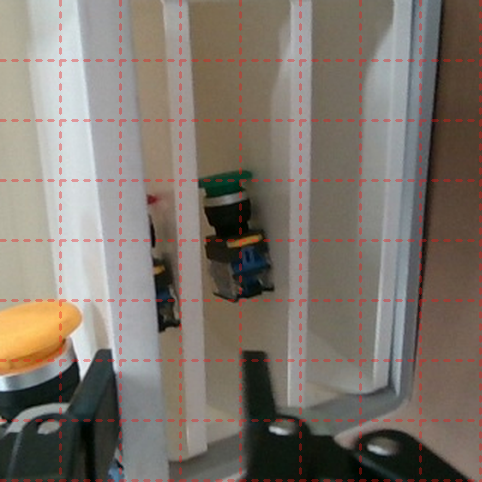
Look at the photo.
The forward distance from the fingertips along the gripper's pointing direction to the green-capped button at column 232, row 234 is 191 millimetres.
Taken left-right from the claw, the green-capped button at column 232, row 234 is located 20 millimetres to the right.
